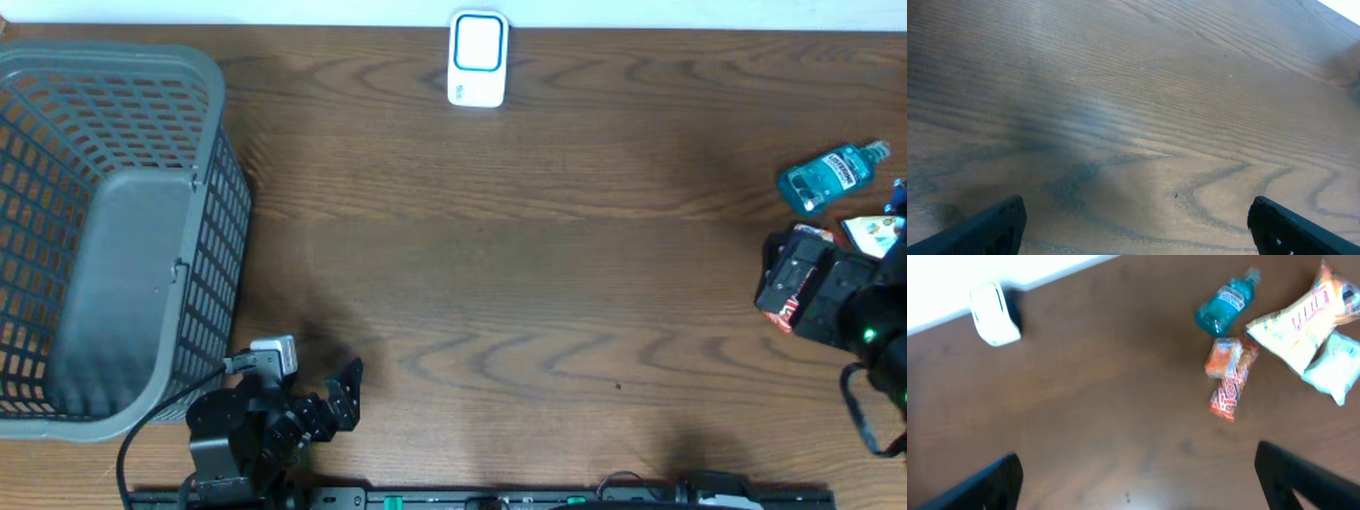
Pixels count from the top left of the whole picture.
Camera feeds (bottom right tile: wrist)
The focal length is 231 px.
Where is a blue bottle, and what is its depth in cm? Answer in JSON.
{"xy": [1227, 306], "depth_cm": 49.7}
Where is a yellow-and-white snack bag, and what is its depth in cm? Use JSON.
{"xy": [1300, 322], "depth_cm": 43.9}
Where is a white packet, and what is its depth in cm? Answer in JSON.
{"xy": [1335, 369], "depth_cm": 42.7}
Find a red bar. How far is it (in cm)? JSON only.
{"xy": [1227, 397], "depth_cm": 45.3}
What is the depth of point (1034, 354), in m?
0.576
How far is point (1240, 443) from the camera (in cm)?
44.1
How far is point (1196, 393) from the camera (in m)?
0.484
